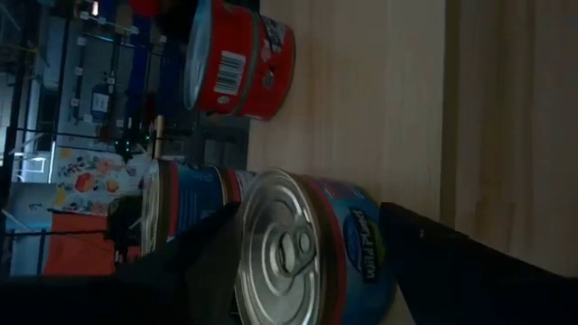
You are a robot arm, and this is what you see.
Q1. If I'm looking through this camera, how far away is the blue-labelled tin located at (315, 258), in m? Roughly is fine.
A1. 0.1 m

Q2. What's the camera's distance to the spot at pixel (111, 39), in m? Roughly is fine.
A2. 4.0 m

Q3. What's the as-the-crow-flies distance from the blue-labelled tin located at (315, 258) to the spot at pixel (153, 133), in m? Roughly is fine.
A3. 2.7 m

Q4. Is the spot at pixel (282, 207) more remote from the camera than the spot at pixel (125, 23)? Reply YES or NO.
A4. NO

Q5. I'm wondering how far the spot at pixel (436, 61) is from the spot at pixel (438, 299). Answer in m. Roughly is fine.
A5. 0.1 m

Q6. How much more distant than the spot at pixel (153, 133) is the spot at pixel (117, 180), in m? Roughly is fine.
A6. 1.4 m

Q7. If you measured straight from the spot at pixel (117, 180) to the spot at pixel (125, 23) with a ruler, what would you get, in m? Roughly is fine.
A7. 2.2 m

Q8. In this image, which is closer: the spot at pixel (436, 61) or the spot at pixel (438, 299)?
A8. The spot at pixel (438, 299)

